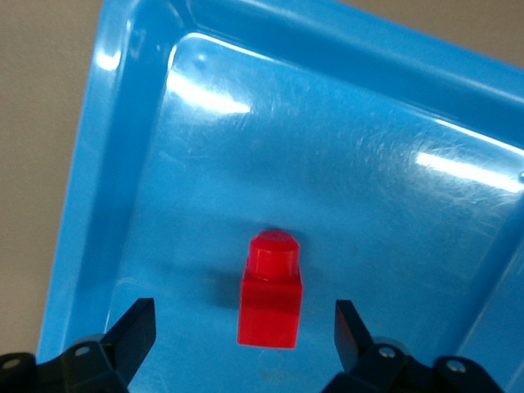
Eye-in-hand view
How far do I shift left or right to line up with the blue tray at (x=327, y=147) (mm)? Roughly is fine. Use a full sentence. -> Laterally, the blue tray lies away from the gripper tips by 44mm right.
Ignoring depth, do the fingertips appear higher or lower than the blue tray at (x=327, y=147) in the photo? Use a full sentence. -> In the photo, the fingertips appear lower than the blue tray at (x=327, y=147).
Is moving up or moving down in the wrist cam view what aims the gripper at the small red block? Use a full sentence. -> Aiming the end effector at the small red block requires, in the camera image, a move up.
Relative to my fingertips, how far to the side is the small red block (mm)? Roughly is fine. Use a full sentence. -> The left-right offset of the small red block with respect to the end effector is 13mm right.
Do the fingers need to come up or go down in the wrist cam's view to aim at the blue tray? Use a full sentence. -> In my own camera frame, to point at the blue tray I have to go up.
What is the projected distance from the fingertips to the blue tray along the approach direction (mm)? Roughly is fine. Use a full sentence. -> Only counting the approach direction, the blue tray is forward of the fingertip plane by 12mm.
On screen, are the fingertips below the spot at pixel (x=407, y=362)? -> No.
